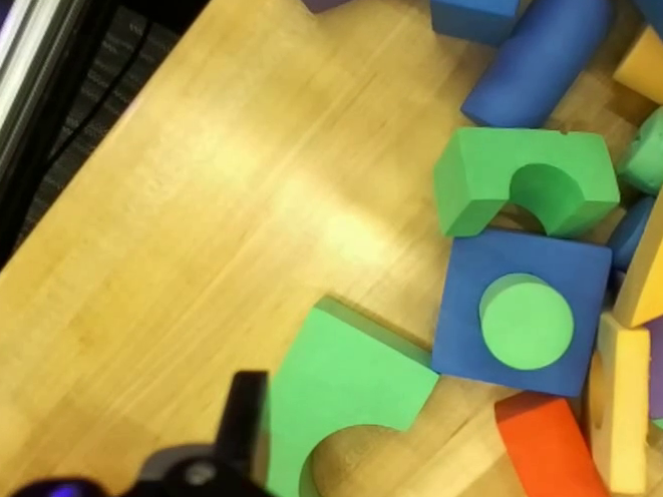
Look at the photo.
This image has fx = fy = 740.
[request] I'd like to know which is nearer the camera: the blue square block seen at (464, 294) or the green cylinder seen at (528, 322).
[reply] The green cylinder.
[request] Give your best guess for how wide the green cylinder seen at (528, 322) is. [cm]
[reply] 4.0 centimetres.
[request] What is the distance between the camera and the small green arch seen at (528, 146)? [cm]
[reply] 33.8 centimetres.
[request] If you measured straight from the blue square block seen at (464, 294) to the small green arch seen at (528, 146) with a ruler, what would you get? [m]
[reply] 0.076 metres.
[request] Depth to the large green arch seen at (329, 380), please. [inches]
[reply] 15.1 inches.
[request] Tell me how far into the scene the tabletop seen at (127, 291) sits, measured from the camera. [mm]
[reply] 433 millimetres.
